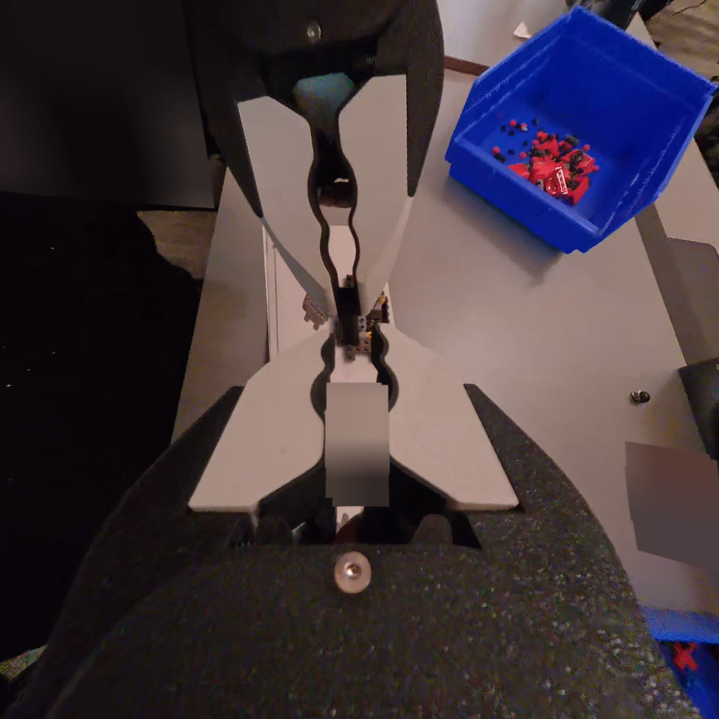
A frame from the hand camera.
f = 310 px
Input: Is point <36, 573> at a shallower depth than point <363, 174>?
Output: no
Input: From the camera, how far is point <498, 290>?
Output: 37.1 cm
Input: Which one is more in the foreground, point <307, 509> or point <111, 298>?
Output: point <307, 509>
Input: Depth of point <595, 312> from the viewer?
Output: 38.8 cm
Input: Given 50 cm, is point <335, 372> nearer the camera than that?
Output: yes
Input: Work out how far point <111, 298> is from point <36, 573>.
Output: 20.4 cm
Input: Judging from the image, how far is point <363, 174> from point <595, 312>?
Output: 39.0 cm
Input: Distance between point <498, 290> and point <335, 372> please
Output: 22.2 cm
